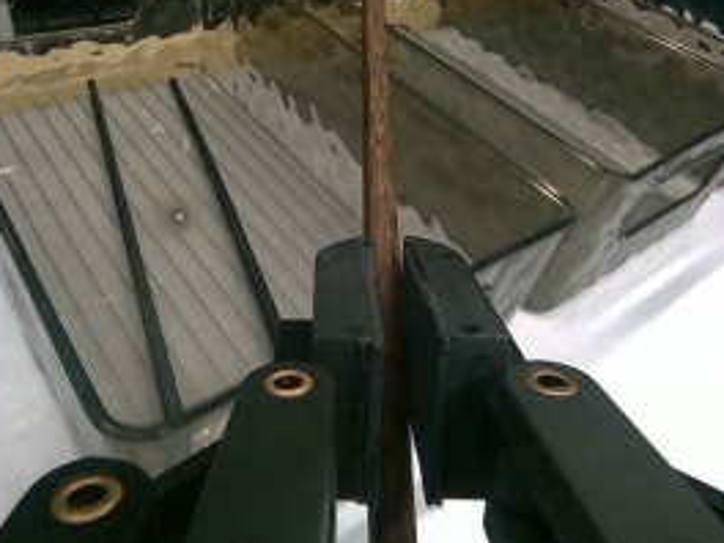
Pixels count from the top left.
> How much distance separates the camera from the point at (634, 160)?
14.3 inches
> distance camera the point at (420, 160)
9.5 inches
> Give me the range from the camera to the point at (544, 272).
10.0 inches
